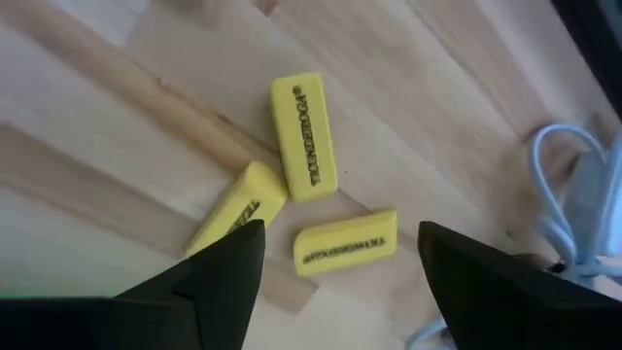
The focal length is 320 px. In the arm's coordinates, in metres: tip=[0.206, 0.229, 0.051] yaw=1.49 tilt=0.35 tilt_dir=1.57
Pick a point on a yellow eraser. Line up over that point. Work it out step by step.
Yellow eraser: pixel (298, 103)
Going straight down, the gripper lands at: (308, 195)
Gap right in the picture ≈ -0.003 m
Gap up in the picture ≈ 0.041 m
Picture right, in the arm's axes = (cos(yaw), sin(yaw)) = (cos(1.49), sin(1.49)) = (0.081, 0.997)
Picture up, in the arm's axes = (-sin(yaw), cos(yaw)) = (-0.997, 0.081)
Move = gap right × picture right + gap up × picture up = -0.003 × (0.081, 0.997) + 0.041 × (-0.997, 0.081) = (-0.041, 0.000) m
Goal = tip + move = (0.206, 0.229) + (-0.041, 0.000) = (0.165, 0.229) m
Length of the move = √((-0.041)² + 0.000²) = 0.041 m
Lined up to begin with (within 0.02 m)? 0.041 ≥ 0.02, so no
